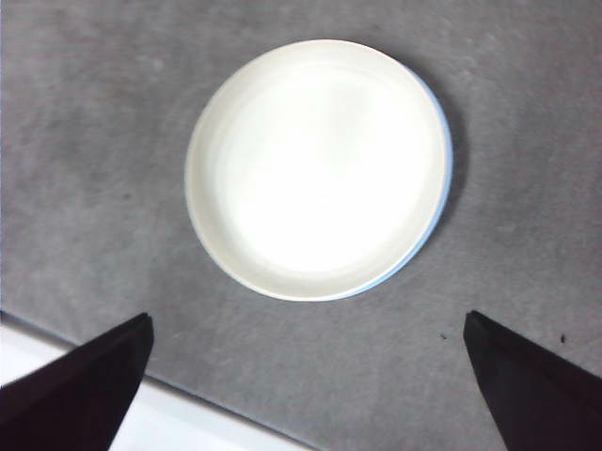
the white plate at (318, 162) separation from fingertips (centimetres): 23.9
